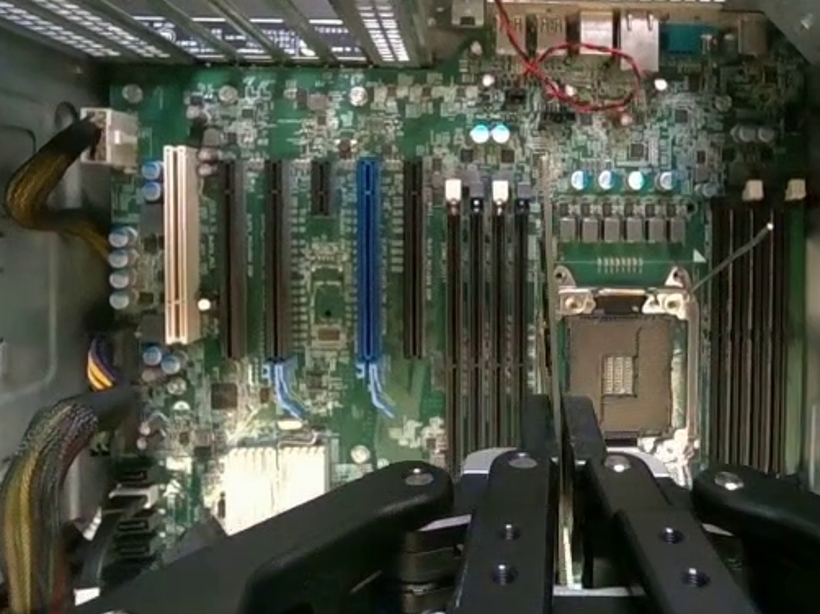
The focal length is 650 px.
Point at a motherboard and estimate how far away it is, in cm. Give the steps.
Pixel: (363, 258)
Opposite edges: (113, 306), (712, 254)
Size in pixels = √((712 − 113)² + (306 − 254)²) = 601 px
Real size ≈ 27.5 cm
Distance = focal length × real size / size in pixels = 650 × 27.5 / 601 = 29.7 cm
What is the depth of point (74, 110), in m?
0.274
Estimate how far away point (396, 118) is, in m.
0.297
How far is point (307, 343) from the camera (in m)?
0.297
